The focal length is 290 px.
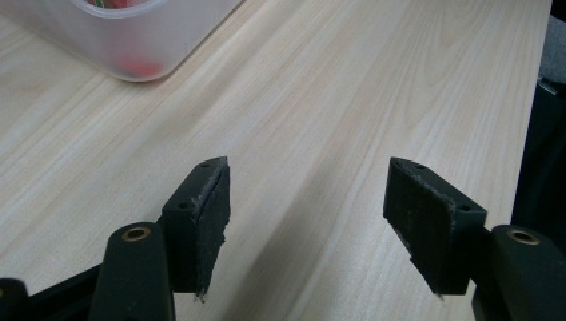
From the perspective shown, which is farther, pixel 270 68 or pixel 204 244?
pixel 270 68

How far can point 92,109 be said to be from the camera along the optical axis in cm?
14.2

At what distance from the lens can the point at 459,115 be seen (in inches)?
7.10

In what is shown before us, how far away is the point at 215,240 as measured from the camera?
0.083m

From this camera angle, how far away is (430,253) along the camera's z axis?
0.250 feet

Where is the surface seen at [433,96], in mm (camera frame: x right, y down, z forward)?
(95, -40, 183)

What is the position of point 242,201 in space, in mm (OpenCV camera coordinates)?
(-19, 19, 136)

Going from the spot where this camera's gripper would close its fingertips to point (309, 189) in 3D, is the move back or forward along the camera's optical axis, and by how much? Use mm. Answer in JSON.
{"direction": "forward", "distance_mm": 31}

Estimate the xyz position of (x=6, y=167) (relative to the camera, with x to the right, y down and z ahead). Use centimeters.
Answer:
(-12.0, 0.3, 12.5)

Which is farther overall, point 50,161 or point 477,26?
point 477,26

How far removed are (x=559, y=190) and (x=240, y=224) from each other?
25.7cm

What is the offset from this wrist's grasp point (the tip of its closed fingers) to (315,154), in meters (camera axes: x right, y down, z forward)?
(0.008, -0.011, 0.039)

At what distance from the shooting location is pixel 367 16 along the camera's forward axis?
20.3 centimetres

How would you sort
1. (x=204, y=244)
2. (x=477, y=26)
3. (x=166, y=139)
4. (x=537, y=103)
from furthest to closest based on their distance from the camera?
(x=537, y=103), (x=477, y=26), (x=166, y=139), (x=204, y=244)

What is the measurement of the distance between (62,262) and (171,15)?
0.357ft

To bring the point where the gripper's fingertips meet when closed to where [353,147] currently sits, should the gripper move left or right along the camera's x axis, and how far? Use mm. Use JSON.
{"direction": "right", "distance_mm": 28}

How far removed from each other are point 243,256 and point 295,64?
0.371 feet

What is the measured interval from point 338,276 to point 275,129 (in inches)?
3.09

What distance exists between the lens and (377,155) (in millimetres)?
158

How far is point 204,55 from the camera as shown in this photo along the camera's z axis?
6.54 inches

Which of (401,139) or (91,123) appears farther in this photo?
(401,139)

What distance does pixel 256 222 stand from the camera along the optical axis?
0.134 metres

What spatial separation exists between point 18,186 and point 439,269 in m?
0.161

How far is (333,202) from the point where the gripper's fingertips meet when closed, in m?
0.036

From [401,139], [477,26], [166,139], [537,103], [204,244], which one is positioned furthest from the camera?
[537,103]

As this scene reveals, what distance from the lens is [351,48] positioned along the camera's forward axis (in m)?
0.188

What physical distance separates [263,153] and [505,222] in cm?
13.3
